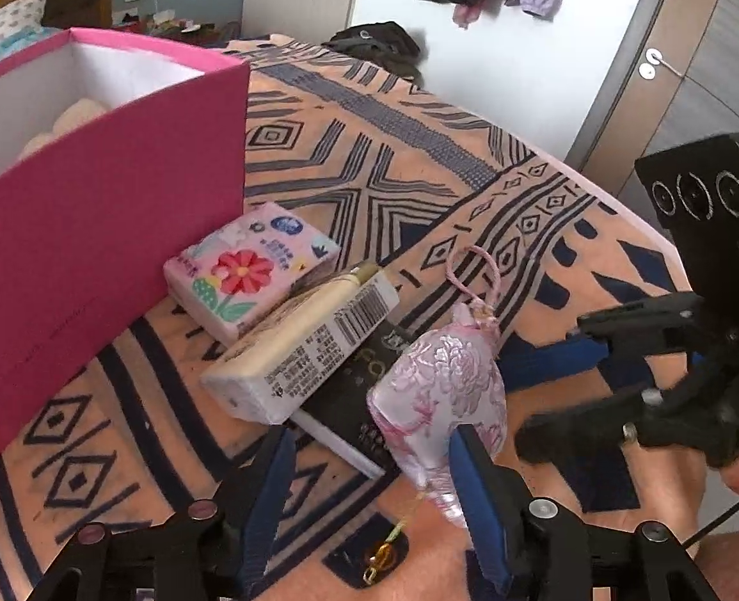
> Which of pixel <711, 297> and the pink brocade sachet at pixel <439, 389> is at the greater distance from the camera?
pixel <711, 297>
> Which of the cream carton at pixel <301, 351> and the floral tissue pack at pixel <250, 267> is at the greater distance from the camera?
the floral tissue pack
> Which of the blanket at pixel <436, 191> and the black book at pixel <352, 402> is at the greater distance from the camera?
the blanket
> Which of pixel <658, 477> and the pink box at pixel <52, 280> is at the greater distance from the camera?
pixel <658, 477>
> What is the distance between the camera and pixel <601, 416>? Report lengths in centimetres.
11.2 centimetres
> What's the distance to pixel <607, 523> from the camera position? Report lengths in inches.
5.8 inches
